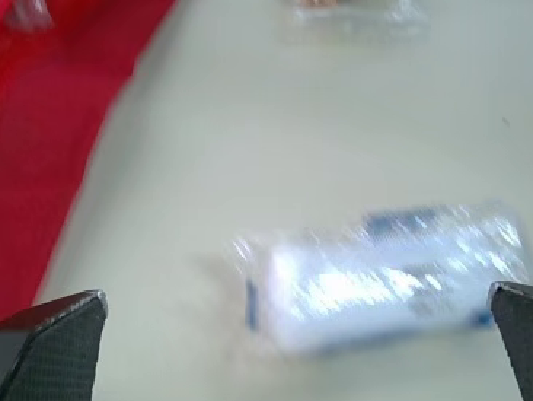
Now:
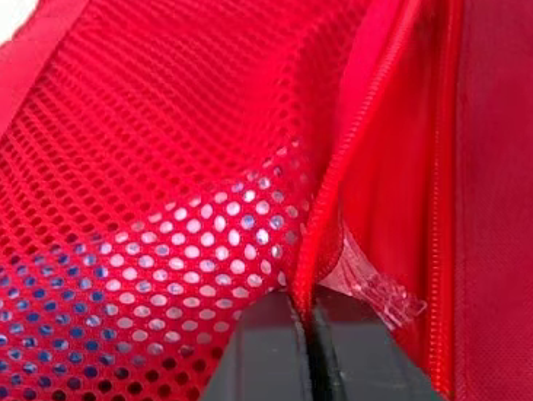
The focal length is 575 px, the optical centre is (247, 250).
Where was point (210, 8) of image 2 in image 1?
out of view
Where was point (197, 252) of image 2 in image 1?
out of view
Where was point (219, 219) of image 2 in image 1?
out of view
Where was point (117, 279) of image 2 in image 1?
out of view
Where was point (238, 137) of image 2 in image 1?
out of view
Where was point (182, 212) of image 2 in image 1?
out of view
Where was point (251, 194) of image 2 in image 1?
out of view
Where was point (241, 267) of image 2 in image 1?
out of view
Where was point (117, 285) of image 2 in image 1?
out of view
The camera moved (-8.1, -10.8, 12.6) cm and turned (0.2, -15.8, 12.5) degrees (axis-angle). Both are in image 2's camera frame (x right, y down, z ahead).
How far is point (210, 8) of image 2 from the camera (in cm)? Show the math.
Match in image 1: out of view, so can't triangulate
Depth by eye ≈ 16.5 cm
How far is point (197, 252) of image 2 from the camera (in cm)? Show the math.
Match in image 1: out of view, so can't triangulate
Depth by eye ≈ 11.1 cm
